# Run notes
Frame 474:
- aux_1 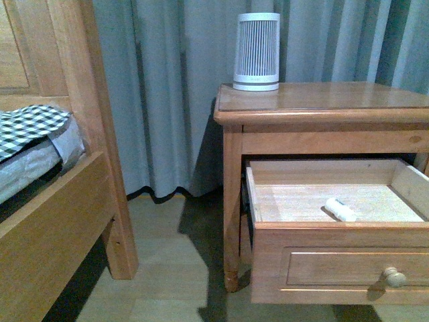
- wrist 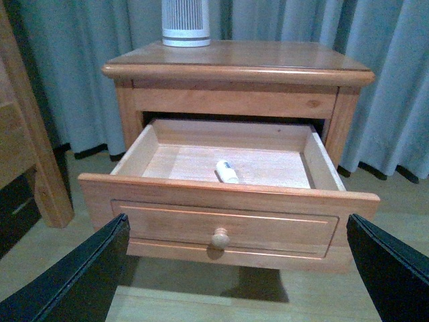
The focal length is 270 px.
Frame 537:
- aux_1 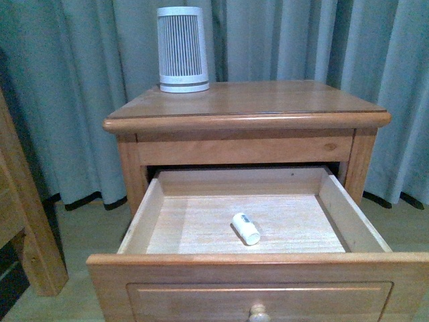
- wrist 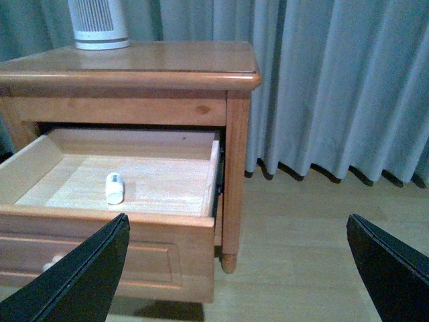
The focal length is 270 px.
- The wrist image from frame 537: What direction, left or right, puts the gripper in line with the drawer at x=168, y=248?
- Left
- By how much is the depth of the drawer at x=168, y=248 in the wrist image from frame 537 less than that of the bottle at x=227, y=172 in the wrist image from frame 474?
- 0.141 m
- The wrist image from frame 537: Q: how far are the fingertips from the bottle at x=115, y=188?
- 0.339 m
